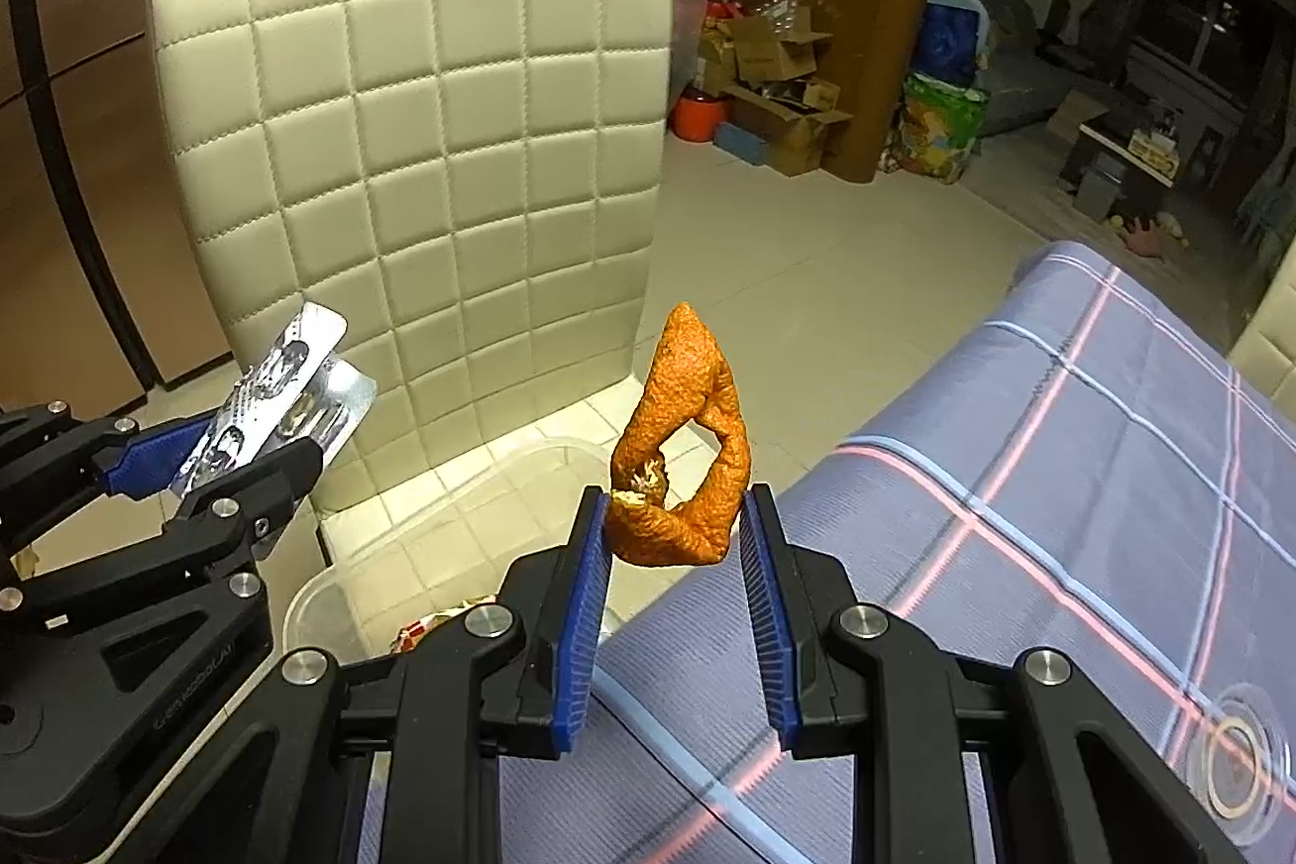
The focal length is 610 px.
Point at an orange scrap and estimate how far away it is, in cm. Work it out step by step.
Position in the image: (686, 386)
Endpoints: (649, 566), (719, 347)
Size in the image = sqrt((719 - 649)**2 + (566 - 347)**2) = 230 px
Actual size ~ 4.6 cm
Distance from the camera = focal length * actual size / size in the image = 610 * 4.6 / 230 = 12.2 cm
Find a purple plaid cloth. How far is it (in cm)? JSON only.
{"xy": [1082, 481], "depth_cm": 27.1}
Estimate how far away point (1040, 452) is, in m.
0.282
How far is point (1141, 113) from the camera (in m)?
3.617
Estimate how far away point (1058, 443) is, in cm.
28.9
